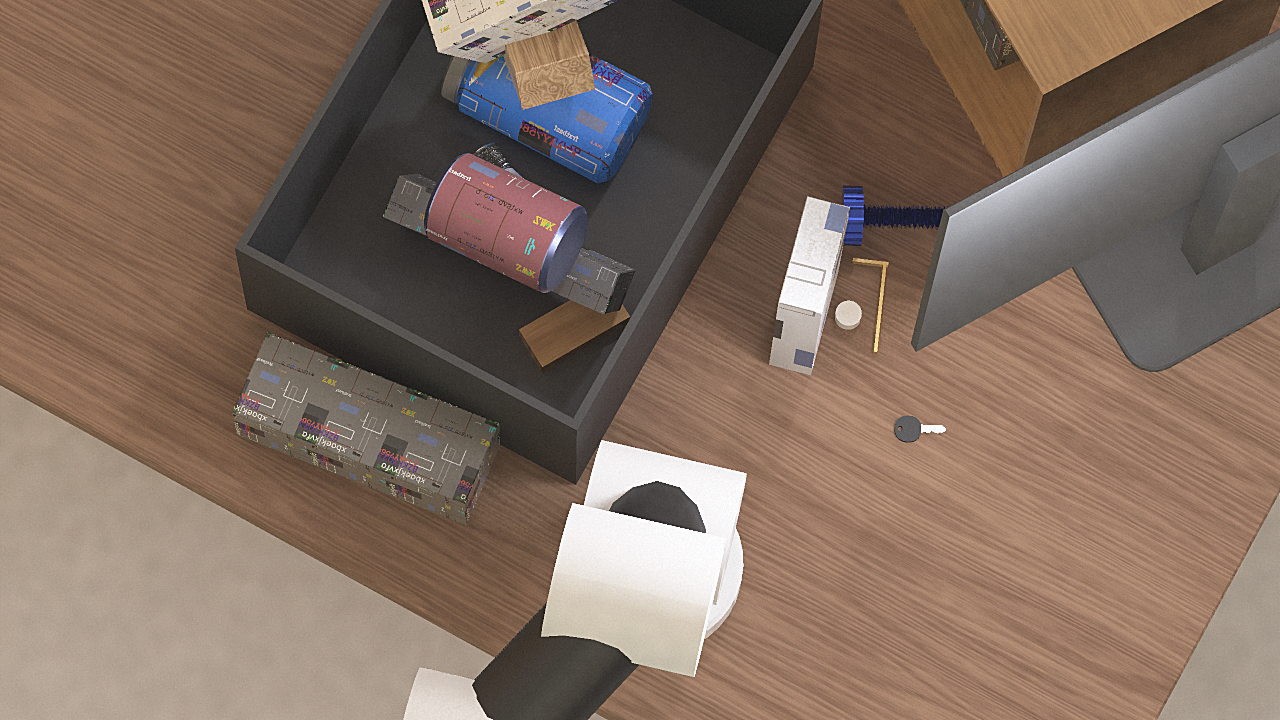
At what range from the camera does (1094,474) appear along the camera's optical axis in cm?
413.3

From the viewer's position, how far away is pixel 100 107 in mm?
4201

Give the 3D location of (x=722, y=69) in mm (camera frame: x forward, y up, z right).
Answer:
(4215, 236, 67)

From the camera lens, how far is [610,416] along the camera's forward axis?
411.3cm

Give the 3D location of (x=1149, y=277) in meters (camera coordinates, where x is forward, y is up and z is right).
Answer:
(4.167, 0.066, 0.408)

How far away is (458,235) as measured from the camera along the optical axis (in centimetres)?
403.7

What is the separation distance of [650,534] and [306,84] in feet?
2.175

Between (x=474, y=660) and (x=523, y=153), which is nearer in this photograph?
(x=523, y=153)

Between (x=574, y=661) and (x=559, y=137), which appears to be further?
(x=559, y=137)

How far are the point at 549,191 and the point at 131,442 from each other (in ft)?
1.297

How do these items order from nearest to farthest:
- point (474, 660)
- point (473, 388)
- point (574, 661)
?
point (574, 661) < point (473, 388) < point (474, 660)

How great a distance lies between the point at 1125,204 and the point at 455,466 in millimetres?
562

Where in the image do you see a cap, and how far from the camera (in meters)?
(848, 315), 4.152 meters

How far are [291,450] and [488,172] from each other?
0.276m

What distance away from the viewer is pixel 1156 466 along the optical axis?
413.5 centimetres

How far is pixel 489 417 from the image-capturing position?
406.7 centimetres

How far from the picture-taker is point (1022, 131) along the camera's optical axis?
4.203m

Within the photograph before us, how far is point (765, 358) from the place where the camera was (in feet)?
13.628
